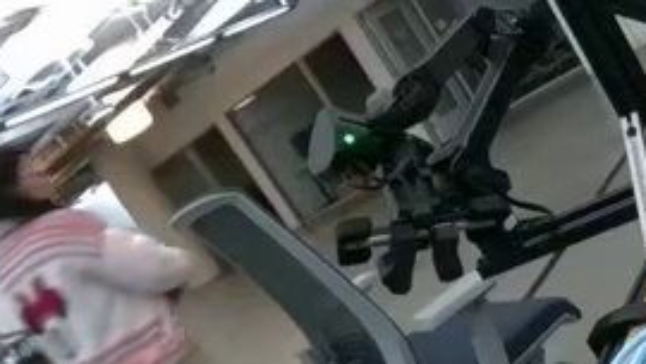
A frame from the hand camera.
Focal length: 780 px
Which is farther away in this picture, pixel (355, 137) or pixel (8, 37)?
Pixel (8, 37).
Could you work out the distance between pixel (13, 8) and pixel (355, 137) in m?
~4.07 m.
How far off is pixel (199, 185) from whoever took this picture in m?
~4.85 m.
